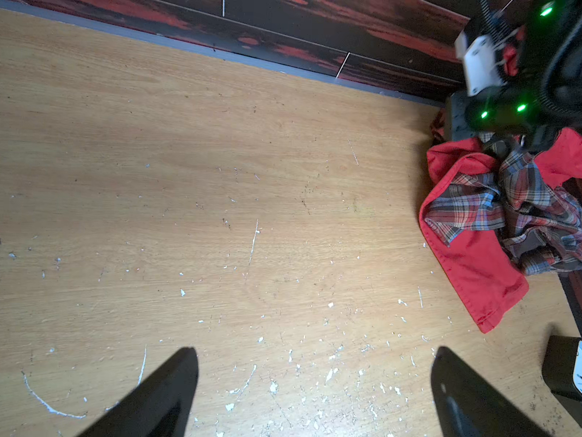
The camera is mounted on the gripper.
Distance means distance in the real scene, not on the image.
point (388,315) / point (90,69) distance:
54 cm
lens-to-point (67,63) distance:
35 cm
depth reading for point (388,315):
36 cm
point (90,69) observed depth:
35 cm
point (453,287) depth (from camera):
42 cm
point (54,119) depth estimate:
32 cm
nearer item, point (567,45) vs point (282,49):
point (567,45)
